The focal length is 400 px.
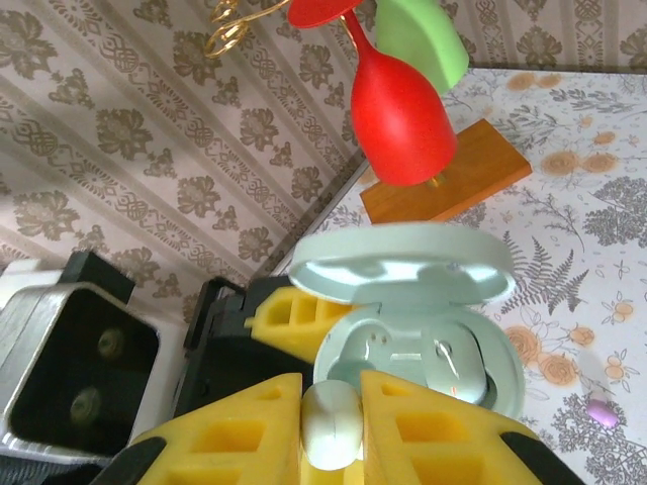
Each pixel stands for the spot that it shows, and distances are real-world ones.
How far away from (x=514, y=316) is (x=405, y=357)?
352 millimetres

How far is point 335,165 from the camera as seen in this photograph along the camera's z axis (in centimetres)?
73.7

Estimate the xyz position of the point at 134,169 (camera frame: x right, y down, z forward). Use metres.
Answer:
(-0.262, -0.100, 0.537)

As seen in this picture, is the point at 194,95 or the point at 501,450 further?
the point at 194,95

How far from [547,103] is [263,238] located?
19.11 inches

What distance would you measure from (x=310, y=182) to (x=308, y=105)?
0.438 feet

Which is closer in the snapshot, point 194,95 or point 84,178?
point 84,178

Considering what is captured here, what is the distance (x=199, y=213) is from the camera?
615mm

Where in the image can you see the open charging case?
(400, 259)

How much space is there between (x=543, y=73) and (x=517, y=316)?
38.8 cm

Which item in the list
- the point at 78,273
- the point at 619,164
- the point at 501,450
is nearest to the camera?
the point at 501,450

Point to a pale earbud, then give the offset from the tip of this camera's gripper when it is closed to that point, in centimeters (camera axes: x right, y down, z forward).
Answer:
[334,428], offset (0.0, 0.0, -1.9)

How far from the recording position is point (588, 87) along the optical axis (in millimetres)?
521

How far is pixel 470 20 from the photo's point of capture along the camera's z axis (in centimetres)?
62.3

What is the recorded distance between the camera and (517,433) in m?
0.06

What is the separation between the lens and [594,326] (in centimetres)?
36.9

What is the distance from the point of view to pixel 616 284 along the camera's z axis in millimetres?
378

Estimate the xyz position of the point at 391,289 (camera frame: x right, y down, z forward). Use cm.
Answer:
(2.0, 1.5, 12.3)

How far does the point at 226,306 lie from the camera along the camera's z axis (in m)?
0.16
